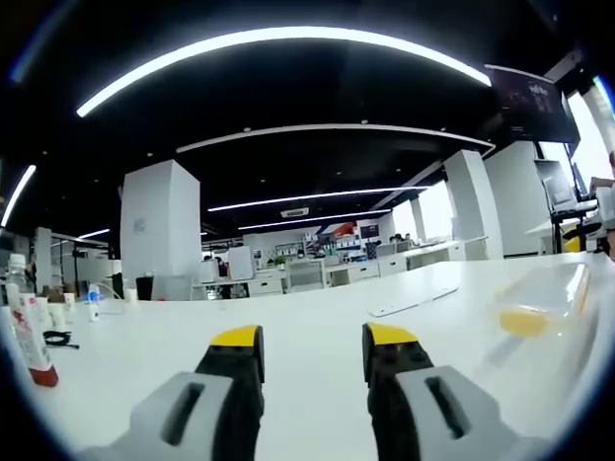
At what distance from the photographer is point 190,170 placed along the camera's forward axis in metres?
3.075

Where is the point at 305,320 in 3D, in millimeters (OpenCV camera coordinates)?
(-6, 246, 536)

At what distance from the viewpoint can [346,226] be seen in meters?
5.010

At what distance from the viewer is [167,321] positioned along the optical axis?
554 mm

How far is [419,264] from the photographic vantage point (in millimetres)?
3295

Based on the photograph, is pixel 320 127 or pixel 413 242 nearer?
pixel 320 127

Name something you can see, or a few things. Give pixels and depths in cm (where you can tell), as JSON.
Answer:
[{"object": "white table", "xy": [315, 358], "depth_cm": 29.6}, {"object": "flat pale strip", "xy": [414, 301], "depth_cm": 50.1}, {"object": "bottle", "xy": [29, 334]}]

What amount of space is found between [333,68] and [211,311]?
239.2 centimetres

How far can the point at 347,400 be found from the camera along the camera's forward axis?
0.565ft

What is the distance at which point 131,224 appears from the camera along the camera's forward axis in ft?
7.425

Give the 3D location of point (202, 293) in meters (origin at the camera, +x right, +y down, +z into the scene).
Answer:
(-1.427, 0.862, 2.498)

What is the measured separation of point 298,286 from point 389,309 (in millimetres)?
1894

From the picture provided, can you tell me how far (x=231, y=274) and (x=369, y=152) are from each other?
3.053 m

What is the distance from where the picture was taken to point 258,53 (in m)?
1.426

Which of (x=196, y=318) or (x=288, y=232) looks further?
(x=288, y=232)

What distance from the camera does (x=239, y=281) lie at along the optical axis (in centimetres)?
226.7

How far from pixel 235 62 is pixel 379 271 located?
9.248 feet

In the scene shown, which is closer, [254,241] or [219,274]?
[219,274]
